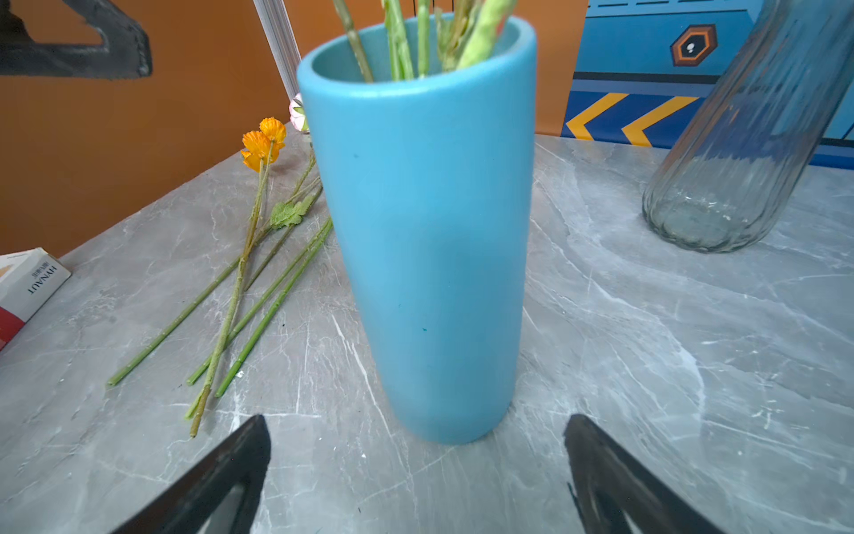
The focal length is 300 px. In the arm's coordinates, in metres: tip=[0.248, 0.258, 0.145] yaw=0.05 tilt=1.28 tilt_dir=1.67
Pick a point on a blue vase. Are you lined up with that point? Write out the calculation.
Blue vase: pixel (425, 147)
Spot straight below the gripper: (444, 509)
Error right in the image ≈ 0.013 m, after correcting for the viewing angle (in raw pixels, the point is left of the landing spot)
Error up in the image ≈ 0.037 m
Image right, in the arm's axes = (cos(yaw), sin(yaw)) = (cos(0.05), sin(0.05)) = (0.999, 0.050)
Image up, in the arm's axes = (-sin(yaw), cos(yaw)) = (-0.050, 0.999)
Move = error right × image right + error up × image up = 0.013 × (0.999, 0.050) + 0.037 × (-0.050, 0.999) = (0.011, 0.038) m
Goal = tip + move = (0.248, 0.258) + (0.011, 0.038) = (0.259, 0.296) m
Distance to move = √(0.011² + 0.038²) = 0.040 m
Lined up (within 0.02 m)? 0.040 ≥ 0.02, so no
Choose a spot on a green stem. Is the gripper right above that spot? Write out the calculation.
Green stem: pixel (232, 371)
Spot straight below the gripper: (444, 509)
Error right in the image ≈ -0.181 m
Error up in the image ≈ 0.095 m
Image right, in the arm's axes = (cos(yaw), sin(yaw)) = (cos(0.05), sin(0.05)) = (0.999, 0.050)
Image up, in the arm's axes = (-sin(yaw), cos(yaw)) = (-0.050, 0.999)
Move = error right × image right + error up × image up = -0.181 × (0.999, 0.050) + 0.095 × (-0.050, 0.999) = (-0.186, 0.086) m
Goal = tip + move = (0.248, 0.258) + (-0.186, 0.086) = (0.062, 0.344) m
Distance to move = √((-0.186)² + 0.086²) = 0.205 m
Lined up (within 0.02 m)? 0.205 ≥ 0.02, so no
